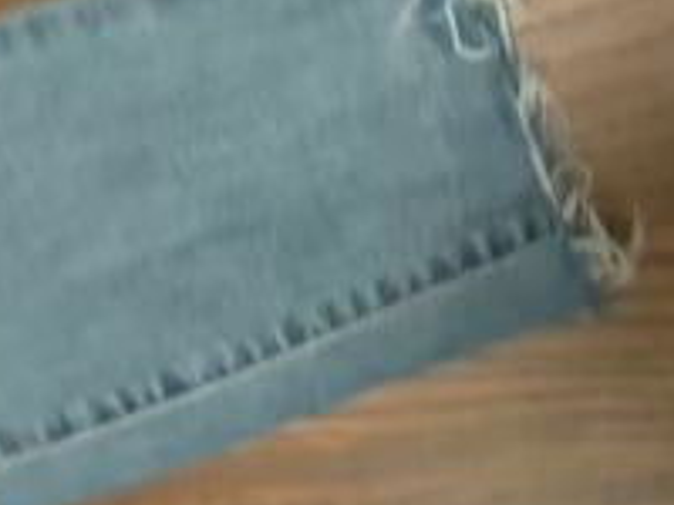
(1) So how far away from us is the surface at [672, 247] in this picture? [m] Round it.
Solution: Measured from the camera, the surface at [672, 247] is 0.31 metres away.
(2) So how far away from us is the surface at [116, 48] in this picture? [m] Round it.
Solution: Measured from the camera, the surface at [116, 48] is 0.34 metres away.
(3) So how far away from us is the surface at [210, 419] in this picture? [m] Round it.
Solution: Measured from the camera, the surface at [210, 419] is 0.35 metres away.
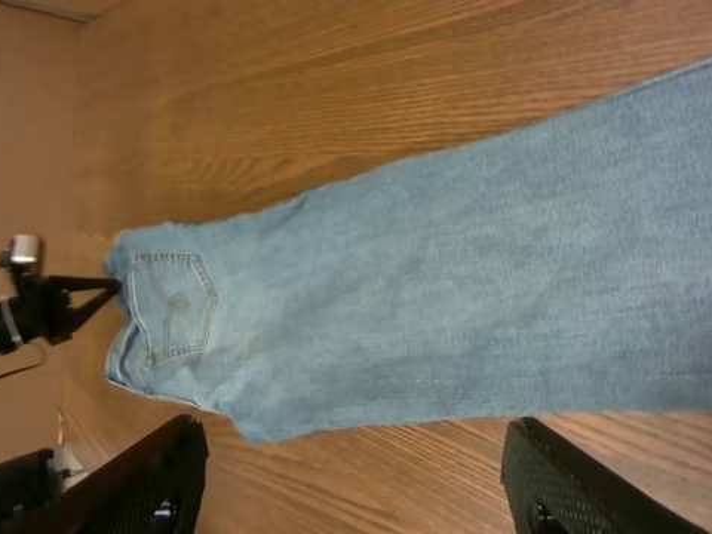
(4) So how far away from us is the surface at [226, 402] in this picture? [m] Round it.
Solution: Measured from the camera, the surface at [226, 402] is 0.54 metres away.
(5) So how far away from us is the surface at [82, 156] in this picture? [m] Round it.
Solution: Measured from the camera, the surface at [82, 156] is 0.88 metres away.
(6) So how far away from us is the surface at [696, 433] in this picture? [m] Round it.
Solution: Measured from the camera, the surface at [696, 433] is 0.25 metres away.
